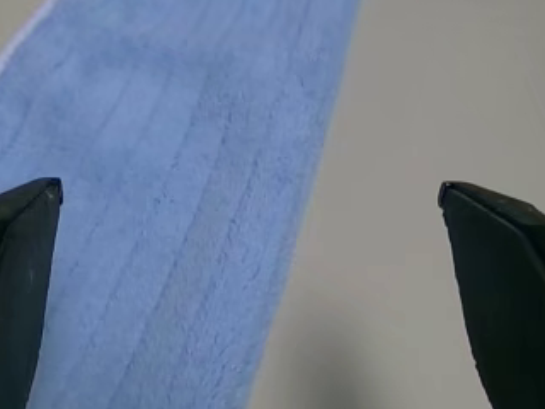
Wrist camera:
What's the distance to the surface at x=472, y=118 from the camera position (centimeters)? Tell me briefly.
Looking through the camera, the surface at x=472, y=118 is about 22.8 cm away.
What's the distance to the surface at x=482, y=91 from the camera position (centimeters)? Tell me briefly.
Looking through the camera, the surface at x=482, y=91 is about 23.6 cm away.
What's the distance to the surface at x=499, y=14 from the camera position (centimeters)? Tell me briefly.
Looking through the camera, the surface at x=499, y=14 is about 26.0 cm away.
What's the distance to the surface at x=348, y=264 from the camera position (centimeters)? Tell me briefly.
Looking through the camera, the surface at x=348, y=264 is about 19.3 cm away.
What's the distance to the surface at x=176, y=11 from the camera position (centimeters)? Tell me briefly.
Looking through the camera, the surface at x=176, y=11 is about 22.5 cm away.
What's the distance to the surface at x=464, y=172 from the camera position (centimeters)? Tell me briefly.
Looking through the camera, the surface at x=464, y=172 is about 21.4 cm away.
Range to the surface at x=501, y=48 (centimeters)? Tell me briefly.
The z-distance from the camera to the surface at x=501, y=48 is 24.9 cm.
